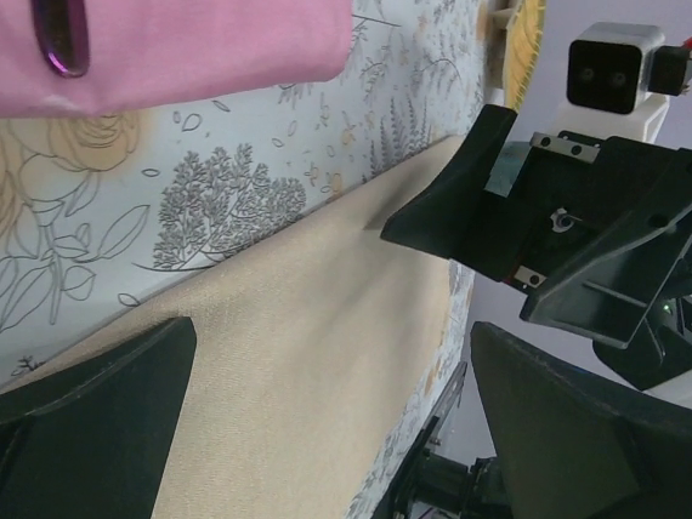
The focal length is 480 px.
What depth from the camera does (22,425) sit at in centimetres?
6.8

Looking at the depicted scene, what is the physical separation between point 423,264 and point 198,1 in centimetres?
32.9

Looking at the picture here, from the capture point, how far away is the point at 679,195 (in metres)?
0.224

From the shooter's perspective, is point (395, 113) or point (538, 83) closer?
point (395, 113)

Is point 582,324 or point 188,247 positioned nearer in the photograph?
point 188,247

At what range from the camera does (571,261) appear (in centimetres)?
21.2

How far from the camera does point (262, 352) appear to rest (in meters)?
0.204

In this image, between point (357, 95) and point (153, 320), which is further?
point (357, 95)

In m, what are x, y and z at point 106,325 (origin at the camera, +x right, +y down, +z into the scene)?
(-0.066, 0.018, 0.129)

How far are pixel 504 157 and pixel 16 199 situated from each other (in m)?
0.275

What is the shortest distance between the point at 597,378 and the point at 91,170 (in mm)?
125

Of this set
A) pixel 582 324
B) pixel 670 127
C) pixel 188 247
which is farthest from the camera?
pixel 670 127

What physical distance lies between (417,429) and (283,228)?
449mm

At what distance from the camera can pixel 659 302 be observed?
32.9cm

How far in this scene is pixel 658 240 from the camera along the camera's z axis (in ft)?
0.767

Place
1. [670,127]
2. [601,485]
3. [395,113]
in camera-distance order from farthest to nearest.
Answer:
[670,127], [395,113], [601,485]

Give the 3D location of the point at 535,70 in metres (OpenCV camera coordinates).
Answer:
(0.284, -0.282, 0.722)

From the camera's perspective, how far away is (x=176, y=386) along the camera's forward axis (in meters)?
0.133

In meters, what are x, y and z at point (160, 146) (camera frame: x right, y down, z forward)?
(-0.053, -0.033, 0.137)

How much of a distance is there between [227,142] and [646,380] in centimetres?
34.2

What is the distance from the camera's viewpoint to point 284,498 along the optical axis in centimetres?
25.5

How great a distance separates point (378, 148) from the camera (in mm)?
288

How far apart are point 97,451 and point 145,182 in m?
0.075
